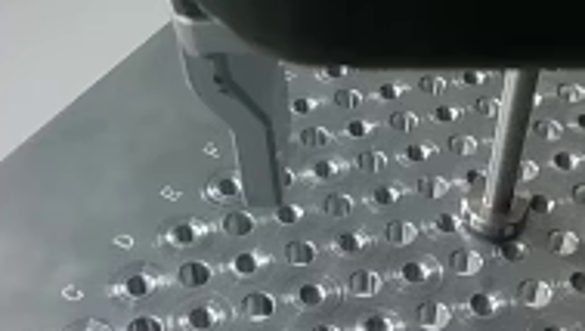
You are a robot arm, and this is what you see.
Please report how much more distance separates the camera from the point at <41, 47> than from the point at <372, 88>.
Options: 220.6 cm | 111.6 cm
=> 111.6 cm
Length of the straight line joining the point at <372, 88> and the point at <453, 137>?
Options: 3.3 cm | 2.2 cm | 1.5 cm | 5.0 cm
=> 3.3 cm
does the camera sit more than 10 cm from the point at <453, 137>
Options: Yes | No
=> Yes
